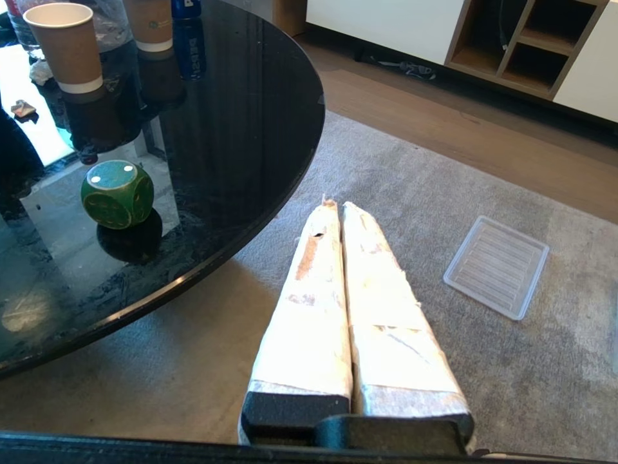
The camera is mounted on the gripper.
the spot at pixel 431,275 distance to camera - 0.99 metres
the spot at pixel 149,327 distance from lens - 0.82 metres
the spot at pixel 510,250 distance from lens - 1.07 metres
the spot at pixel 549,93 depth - 1.41 metres
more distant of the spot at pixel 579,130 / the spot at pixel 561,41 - the spot at pixel 579,130
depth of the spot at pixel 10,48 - 0.66 metres
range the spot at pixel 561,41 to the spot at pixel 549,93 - 0.16 metres
